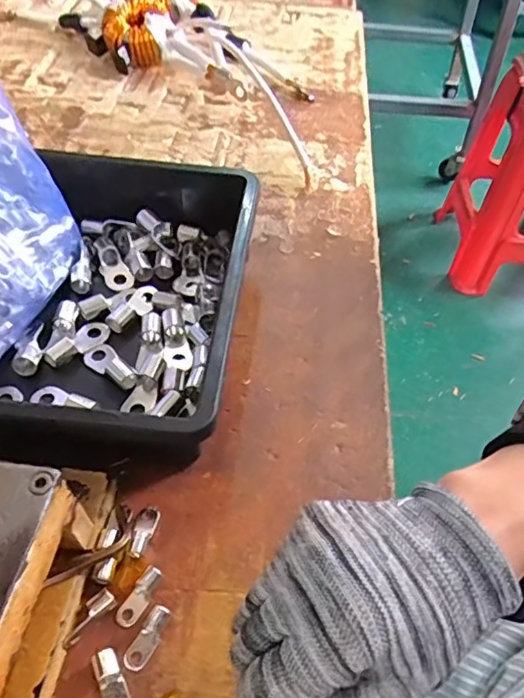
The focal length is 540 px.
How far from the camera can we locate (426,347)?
4.394ft

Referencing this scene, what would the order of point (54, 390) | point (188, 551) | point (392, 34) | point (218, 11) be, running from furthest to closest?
point (392, 34), point (218, 11), point (54, 390), point (188, 551)

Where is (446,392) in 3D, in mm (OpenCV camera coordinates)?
(435, 104, 1253)

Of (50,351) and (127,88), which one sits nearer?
(50,351)

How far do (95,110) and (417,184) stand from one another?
4.178ft

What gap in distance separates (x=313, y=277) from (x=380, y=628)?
333mm

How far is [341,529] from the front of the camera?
7.98 inches

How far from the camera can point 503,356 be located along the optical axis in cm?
134.0

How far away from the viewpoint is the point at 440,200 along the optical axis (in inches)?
64.50

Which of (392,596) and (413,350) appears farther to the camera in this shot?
(413,350)

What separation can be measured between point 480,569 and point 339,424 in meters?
0.181

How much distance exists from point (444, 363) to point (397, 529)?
1.163 metres

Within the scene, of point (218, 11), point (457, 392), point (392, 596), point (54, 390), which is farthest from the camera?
point (457, 392)

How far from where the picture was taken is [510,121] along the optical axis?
1269 mm

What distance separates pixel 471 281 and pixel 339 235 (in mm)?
1071

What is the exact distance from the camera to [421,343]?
134.6cm

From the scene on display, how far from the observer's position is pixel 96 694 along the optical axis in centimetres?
26.6

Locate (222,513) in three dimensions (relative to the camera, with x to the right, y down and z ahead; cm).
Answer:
(-2.4, 10.2, 32.8)

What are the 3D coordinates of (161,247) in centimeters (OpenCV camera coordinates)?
(-8.0, -8.0, 45.2)

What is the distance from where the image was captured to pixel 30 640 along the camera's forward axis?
26.8cm

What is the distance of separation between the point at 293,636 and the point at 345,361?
0.832 ft

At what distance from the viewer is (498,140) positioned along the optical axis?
1.365 meters

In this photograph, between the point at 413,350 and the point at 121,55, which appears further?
the point at 413,350
